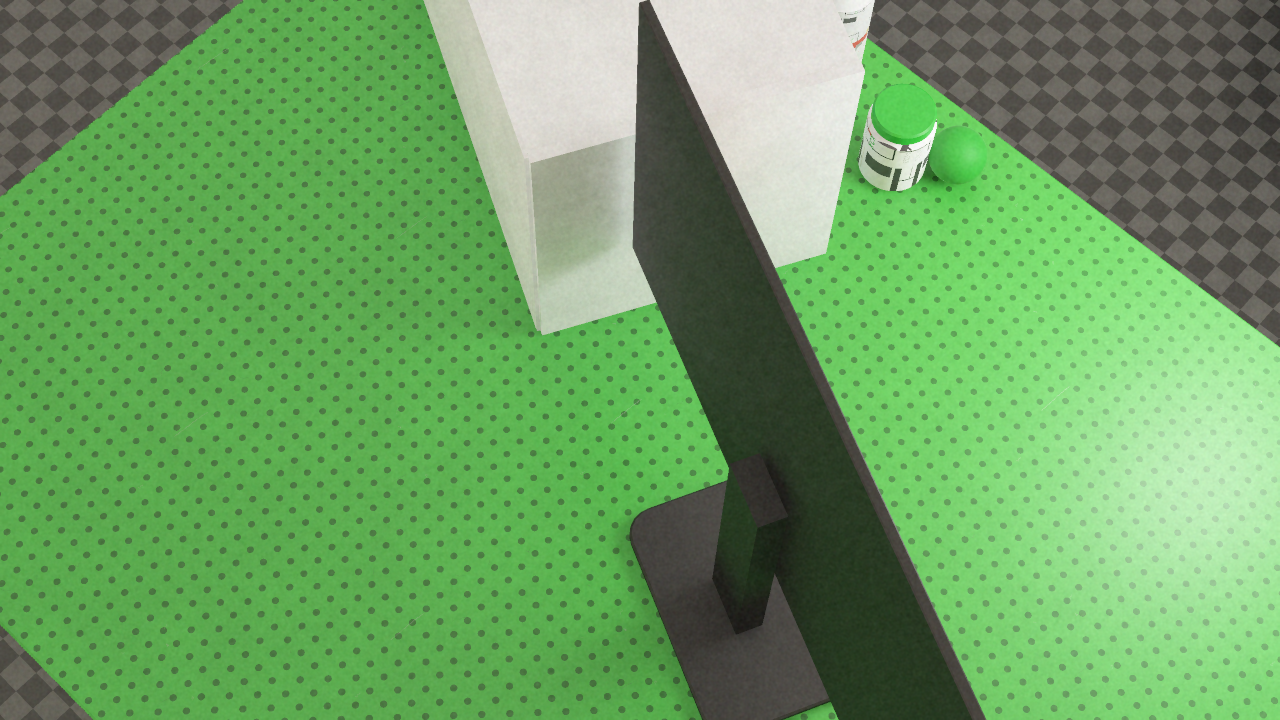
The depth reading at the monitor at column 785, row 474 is 1.4m.
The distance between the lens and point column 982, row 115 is 2.9m.
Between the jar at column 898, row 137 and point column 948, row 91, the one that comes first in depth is the jar at column 898, row 137.
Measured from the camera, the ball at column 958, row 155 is 1.9m away.
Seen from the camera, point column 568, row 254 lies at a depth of 1.7m.
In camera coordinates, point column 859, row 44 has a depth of 1.9m.
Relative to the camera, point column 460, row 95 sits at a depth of 1.9m.
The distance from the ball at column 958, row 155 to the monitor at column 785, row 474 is 0.6m.
